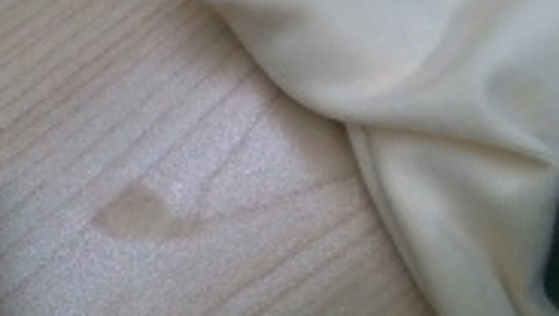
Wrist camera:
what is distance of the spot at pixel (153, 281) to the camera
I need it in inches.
around 3.9 in
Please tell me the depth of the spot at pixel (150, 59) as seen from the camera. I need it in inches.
around 4.4 in
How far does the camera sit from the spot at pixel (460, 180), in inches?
around 3.8 in
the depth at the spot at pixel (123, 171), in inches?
around 4.1 in
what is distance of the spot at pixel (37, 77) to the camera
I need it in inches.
around 4.3 in
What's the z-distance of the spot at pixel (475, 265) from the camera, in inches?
around 3.7 in
